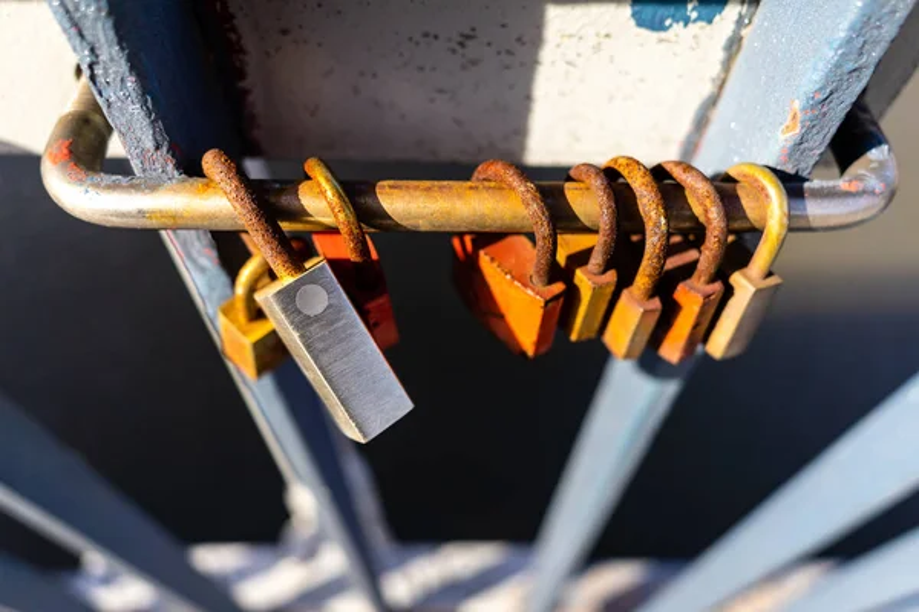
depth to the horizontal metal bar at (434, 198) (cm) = 17.6
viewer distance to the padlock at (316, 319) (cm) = 17.5
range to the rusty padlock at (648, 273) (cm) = 19.3
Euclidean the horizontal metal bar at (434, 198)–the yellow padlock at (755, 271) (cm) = 8.4
